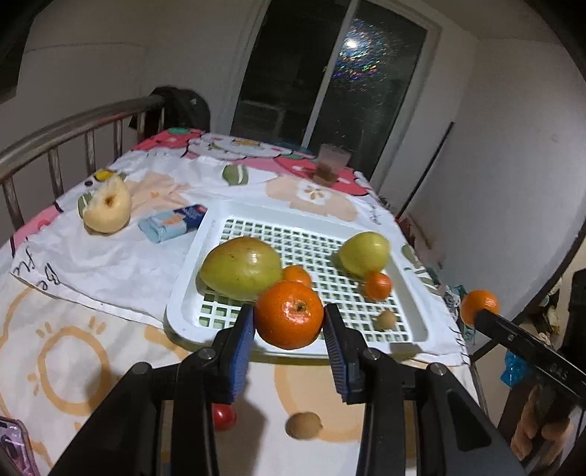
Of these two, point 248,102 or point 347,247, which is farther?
point 248,102

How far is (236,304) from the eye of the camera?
23.4 centimetres

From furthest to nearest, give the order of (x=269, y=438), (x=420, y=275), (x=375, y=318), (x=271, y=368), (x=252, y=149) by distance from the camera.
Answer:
(x=252, y=149), (x=420, y=275), (x=375, y=318), (x=271, y=368), (x=269, y=438)

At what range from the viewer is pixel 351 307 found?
0.28 m

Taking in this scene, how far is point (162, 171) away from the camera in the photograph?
0.42 meters

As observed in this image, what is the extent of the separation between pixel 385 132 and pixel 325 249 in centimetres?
199.0

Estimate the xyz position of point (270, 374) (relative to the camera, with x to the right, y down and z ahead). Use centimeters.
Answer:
(-2.1, 13.2, 19.3)

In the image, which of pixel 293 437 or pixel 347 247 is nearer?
pixel 293 437

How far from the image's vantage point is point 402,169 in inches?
75.96

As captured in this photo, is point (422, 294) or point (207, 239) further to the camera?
point (422, 294)

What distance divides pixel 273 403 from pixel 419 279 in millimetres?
363

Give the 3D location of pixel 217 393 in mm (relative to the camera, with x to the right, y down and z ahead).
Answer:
(-25, 51, 60)

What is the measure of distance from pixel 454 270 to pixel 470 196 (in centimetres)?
58.7

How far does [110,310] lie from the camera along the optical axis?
0.579 ft

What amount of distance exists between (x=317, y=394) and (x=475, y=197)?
5.916ft

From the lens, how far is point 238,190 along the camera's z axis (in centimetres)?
44.3

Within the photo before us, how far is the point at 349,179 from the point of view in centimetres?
77.2

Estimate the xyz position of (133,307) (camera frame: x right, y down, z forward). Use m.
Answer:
(-0.163, 0.068, 0.184)

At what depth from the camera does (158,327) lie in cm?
18.9

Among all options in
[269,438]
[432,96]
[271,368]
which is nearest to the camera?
[269,438]

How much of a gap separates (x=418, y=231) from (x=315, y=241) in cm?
195.2

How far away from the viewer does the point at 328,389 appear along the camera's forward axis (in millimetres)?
192

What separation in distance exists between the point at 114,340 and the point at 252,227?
0.841ft
